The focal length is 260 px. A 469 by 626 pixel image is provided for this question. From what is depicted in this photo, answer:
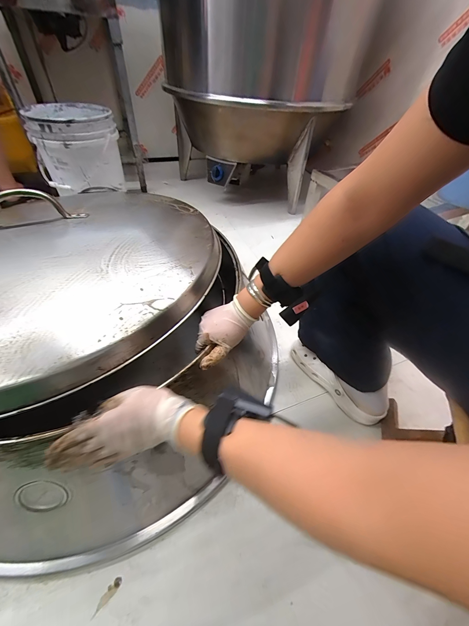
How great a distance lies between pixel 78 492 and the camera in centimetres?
34.9

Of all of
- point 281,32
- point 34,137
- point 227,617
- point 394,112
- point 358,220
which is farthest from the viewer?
point 394,112

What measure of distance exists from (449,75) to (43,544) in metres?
0.715

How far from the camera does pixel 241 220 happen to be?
3.756 feet

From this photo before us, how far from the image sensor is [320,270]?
35.9 centimetres

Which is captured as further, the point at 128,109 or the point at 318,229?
the point at 128,109

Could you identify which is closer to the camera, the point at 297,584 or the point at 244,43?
the point at 297,584

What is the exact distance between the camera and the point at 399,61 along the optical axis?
1.039 meters

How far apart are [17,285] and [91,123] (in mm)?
759

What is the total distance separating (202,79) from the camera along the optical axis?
39.48 inches

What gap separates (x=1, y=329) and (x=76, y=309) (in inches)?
3.38

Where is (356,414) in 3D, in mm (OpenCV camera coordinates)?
(267, 222, 560)

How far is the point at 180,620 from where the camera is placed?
36.8cm

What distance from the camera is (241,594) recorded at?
391 millimetres

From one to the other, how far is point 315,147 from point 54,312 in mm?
1391

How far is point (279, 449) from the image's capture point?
8.77 inches

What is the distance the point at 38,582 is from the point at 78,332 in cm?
39.6

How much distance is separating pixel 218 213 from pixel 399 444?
1.131 metres

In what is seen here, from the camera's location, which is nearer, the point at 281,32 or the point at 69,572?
the point at 69,572

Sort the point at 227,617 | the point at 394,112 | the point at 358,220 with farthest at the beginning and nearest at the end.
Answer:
the point at 394,112
the point at 227,617
the point at 358,220

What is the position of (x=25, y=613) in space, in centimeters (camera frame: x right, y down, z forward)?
(-29.9, 43.1, 36.7)

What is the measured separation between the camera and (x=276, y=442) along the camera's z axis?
0.233 meters

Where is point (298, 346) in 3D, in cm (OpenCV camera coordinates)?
(16.2, 8.6, 65.0)
